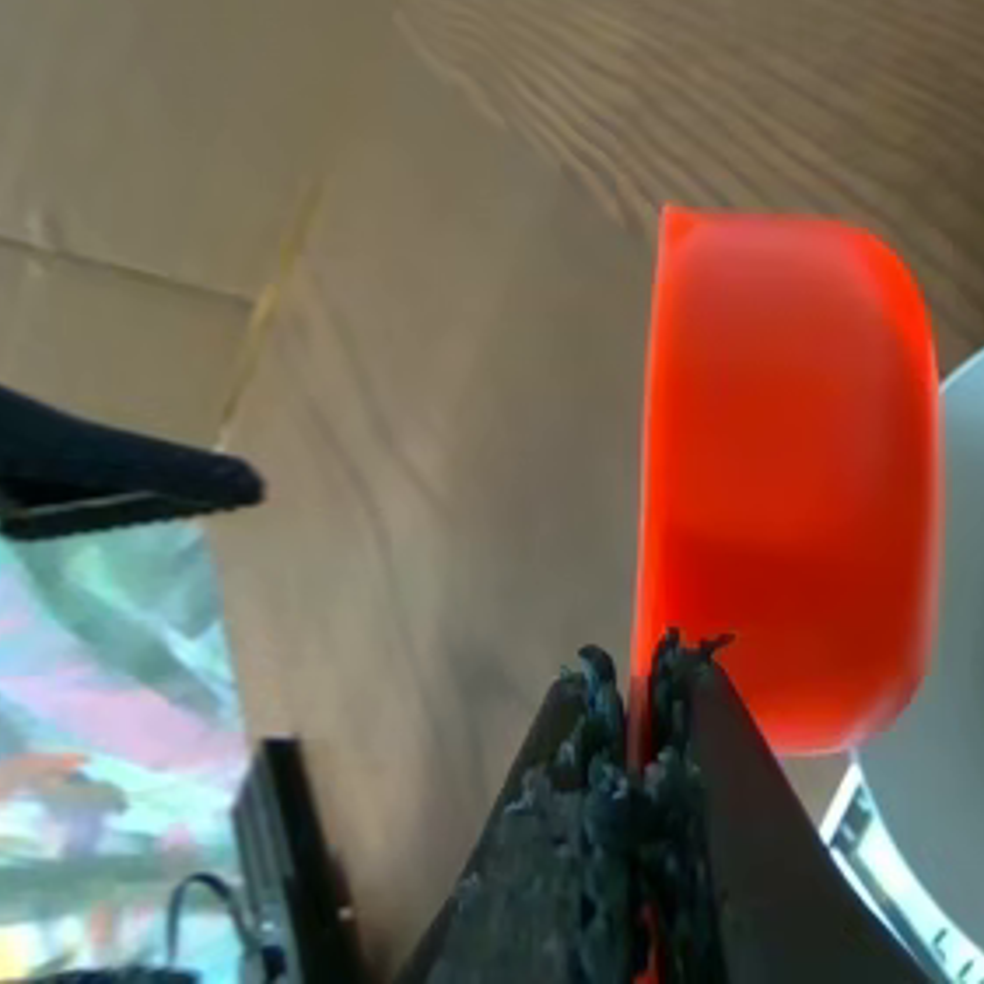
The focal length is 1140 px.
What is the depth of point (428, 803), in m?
0.534
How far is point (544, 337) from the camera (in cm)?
54.5
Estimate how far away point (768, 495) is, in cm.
11.0
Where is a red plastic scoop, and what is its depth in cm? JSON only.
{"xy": [793, 513], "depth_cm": 11.0}
